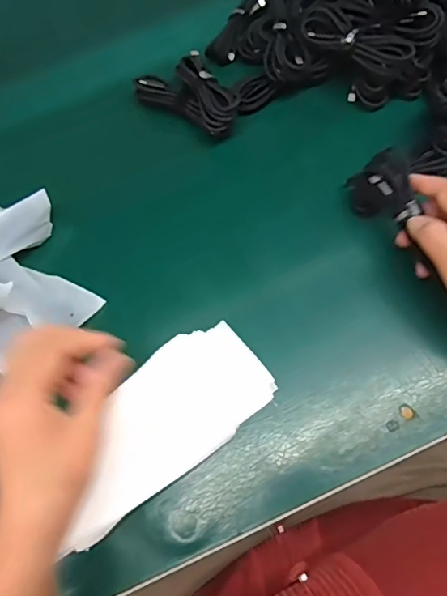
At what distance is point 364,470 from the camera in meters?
0.377

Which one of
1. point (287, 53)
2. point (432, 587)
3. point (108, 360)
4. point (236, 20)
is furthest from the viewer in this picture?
point (236, 20)

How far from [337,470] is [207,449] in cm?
10.4

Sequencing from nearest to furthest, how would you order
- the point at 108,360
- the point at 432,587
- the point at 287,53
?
the point at 432,587 → the point at 108,360 → the point at 287,53

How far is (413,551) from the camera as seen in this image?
0.785ft

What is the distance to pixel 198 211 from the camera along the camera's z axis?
20.43 inches

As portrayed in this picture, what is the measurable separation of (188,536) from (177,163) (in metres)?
0.362

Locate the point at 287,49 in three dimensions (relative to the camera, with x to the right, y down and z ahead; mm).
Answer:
(62, -243, 468)

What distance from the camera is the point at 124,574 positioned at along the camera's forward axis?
0.368 m

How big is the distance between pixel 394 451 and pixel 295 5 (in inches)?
17.02

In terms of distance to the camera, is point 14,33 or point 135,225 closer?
point 135,225

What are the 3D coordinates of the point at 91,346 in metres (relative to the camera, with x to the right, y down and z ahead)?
(-0.085, 0.031, 0.306)

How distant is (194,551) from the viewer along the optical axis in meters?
0.365

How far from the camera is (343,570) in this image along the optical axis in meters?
0.244

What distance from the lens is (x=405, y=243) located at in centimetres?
40.0

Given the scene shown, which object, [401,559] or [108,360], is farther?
[108,360]

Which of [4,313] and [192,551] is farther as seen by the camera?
[4,313]

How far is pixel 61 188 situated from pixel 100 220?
0.050m

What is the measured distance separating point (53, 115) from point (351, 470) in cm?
44.5

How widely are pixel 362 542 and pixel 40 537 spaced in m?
0.176

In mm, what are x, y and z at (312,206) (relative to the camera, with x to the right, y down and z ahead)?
(92, -95, 491)

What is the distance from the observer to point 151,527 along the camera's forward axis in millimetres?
373

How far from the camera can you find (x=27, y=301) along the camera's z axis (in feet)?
1.359
